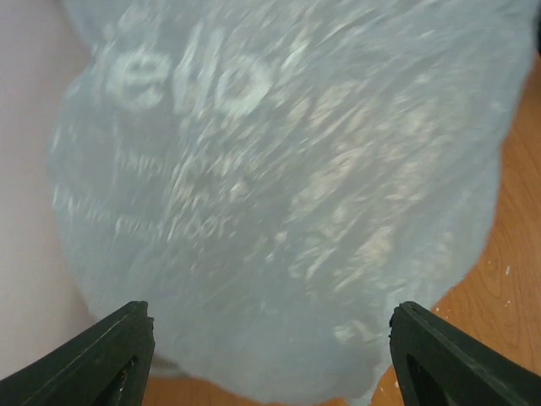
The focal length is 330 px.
**Could you check which is nearer to the camera, the spot at <407, 326> or the spot at <52, 283>?
(A) the spot at <52, 283> (B) the spot at <407, 326>**
B

**The spot at <438, 368> and the spot at <159, 389>: which is further from the camera?
(A) the spot at <438, 368> (B) the spot at <159, 389>**
B

**What's the depth to the spot at <413, 320>?
(A) 16.6cm (B) 8.0cm**
B

**Is it the spot at <40, 27> or the spot at <525, 279> that's closer to the camera?
(A) the spot at <525, 279> (B) the spot at <40, 27>**
A

**The spot at <413, 320> and the spot at <159, 389>: distance?
(A) 112.2cm (B) 28.8cm (C) 56.9cm**
C

**The spot at <40, 27> from the spot at <438, 368>, distance?
(A) 76.5cm (B) 37.4cm**
A

**Could you work out the distance between the spot at <407, 326> and the spot at <525, 279>?
(A) 38.1cm (B) 68.4cm (C) 21.2cm (D) 11.8cm**
A

